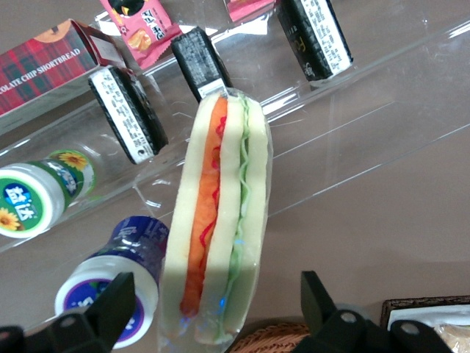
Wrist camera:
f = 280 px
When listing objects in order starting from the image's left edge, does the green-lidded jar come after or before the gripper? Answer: before
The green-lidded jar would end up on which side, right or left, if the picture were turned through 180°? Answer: right
